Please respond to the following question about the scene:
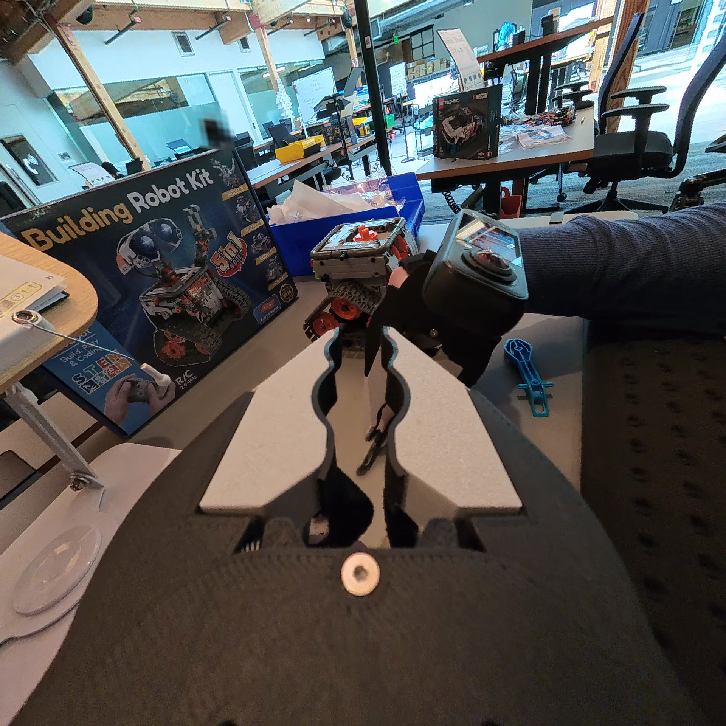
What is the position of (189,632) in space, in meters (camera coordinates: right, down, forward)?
(-0.025, 0.038, 0.043)

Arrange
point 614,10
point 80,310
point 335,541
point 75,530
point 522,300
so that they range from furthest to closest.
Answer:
point 614,10 → point 75,530 → point 80,310 → point 335,541 → point 522,300

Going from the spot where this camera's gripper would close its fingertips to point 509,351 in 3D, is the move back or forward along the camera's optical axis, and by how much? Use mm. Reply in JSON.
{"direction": "forward", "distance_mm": 161}

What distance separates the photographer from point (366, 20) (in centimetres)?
112.9

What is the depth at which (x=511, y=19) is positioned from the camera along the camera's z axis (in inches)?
180.75

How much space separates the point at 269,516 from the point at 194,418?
0.35 metres

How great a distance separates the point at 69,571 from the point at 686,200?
757 millimetres

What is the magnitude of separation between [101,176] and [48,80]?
10.838 feet

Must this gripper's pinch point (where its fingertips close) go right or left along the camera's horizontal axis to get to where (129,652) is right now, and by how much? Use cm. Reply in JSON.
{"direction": "left", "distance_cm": 3.2}

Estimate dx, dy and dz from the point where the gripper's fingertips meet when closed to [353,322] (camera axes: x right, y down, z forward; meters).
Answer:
(-0.012, -0.038, 0.251)

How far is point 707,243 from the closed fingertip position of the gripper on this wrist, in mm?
285

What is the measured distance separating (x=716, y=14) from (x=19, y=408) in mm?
7024

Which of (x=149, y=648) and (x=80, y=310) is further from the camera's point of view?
(x=80, y=310)

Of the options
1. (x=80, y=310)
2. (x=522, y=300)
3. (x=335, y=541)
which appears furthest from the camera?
(x=80, y=310)

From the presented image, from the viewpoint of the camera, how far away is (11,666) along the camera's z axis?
204 millimetres

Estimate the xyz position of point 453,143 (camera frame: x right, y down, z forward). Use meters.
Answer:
(0.466, -1.129, 1.566)

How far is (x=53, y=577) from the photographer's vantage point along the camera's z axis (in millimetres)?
236

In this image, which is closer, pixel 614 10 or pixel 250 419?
pixel 250 419

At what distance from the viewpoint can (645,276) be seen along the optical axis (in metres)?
0.24

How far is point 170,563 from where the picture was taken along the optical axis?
0.177 ft

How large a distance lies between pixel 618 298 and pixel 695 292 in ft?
0.17

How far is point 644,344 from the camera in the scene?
0.26 metres

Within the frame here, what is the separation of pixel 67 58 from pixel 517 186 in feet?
23.40

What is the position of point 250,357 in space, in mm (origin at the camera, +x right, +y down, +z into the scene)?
(-158, -8, 428)

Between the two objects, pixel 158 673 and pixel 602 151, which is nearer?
pixel 158 673

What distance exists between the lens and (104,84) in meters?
4.83

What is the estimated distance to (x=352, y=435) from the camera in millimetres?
288
